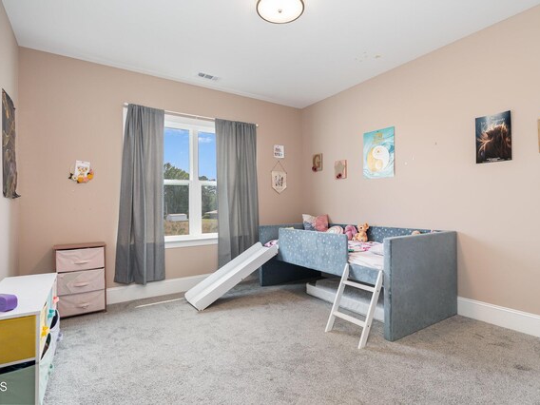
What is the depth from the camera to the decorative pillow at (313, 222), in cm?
415.6
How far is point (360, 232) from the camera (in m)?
3.574
